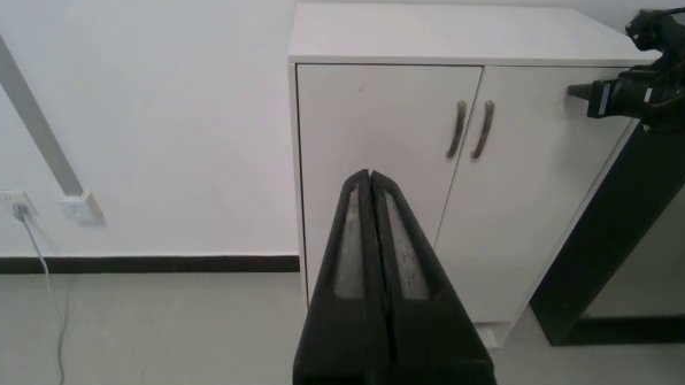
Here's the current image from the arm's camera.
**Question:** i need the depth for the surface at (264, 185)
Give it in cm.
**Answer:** ~106.9 cm

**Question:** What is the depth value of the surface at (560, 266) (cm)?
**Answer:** ~105.9 cm

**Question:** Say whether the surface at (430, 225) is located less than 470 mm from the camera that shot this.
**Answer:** no

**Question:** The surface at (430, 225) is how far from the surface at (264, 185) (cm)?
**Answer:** ~50.9 cm

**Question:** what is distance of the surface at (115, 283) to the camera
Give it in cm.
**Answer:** ~124.1 cm

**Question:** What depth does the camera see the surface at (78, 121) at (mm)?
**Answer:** ~914 mm

